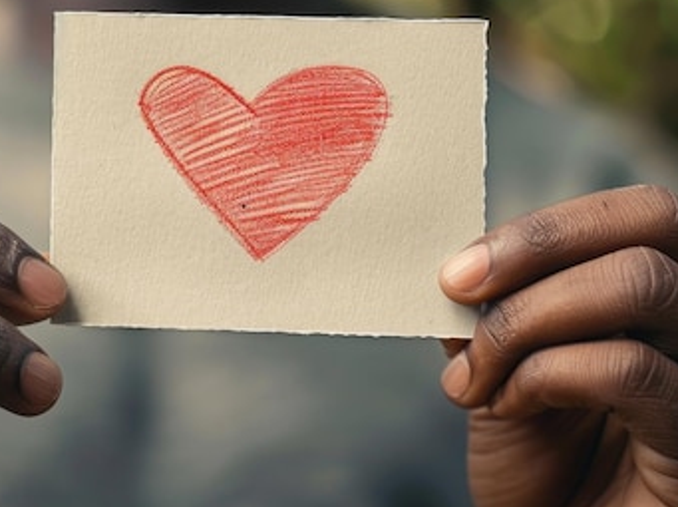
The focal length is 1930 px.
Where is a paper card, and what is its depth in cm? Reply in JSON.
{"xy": [265, 171], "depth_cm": 44.9}
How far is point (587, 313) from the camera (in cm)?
43.4
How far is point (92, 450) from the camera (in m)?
0.603
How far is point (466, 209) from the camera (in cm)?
44.9
